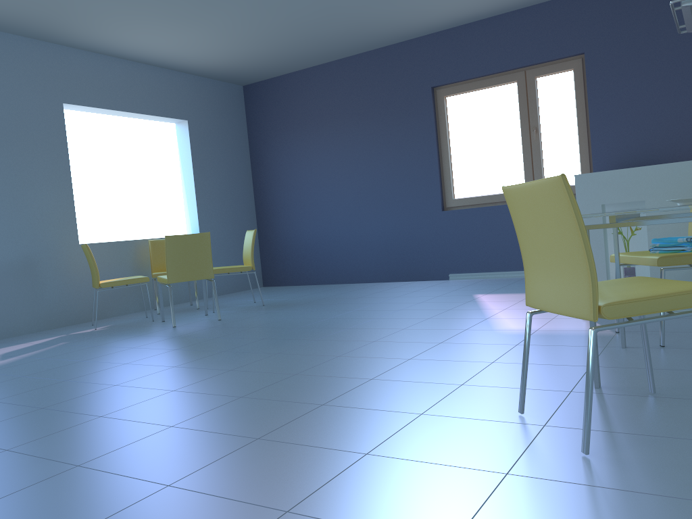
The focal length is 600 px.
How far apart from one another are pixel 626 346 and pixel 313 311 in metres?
2.60

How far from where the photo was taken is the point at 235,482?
1.52 metres

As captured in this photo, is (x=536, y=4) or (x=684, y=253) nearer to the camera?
(x=684, y=253)

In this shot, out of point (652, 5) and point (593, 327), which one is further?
point (652, 5)

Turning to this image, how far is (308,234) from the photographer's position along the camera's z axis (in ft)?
23.2

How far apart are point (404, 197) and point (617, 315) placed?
4.94 metres

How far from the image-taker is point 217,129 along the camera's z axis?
6988mm

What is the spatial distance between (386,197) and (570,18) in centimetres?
243

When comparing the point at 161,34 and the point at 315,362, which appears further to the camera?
the point at 161,34

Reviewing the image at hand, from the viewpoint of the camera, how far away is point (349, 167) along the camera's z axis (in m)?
6.68

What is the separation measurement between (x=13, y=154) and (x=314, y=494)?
184 inches

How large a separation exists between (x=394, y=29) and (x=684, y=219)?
14.8 feet

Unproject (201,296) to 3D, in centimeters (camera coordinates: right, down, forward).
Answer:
(-160, 41, 662)

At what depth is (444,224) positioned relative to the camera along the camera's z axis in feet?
20.2

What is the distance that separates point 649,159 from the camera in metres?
5.10

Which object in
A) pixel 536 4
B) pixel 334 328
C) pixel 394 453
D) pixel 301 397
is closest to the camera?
pixel 394 453

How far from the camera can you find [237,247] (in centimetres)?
716

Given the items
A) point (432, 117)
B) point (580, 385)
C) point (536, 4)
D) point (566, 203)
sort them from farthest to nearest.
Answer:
point (432, 117)
point (536, 4)
point (580, 385)
point (566, 203)

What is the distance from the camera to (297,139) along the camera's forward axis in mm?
7026

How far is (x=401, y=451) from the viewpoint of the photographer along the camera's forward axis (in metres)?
1.63

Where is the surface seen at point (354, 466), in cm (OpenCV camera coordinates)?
(2, 54, 156)

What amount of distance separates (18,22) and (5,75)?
450mm

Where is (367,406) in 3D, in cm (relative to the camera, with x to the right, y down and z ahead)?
(7, 51, 207)
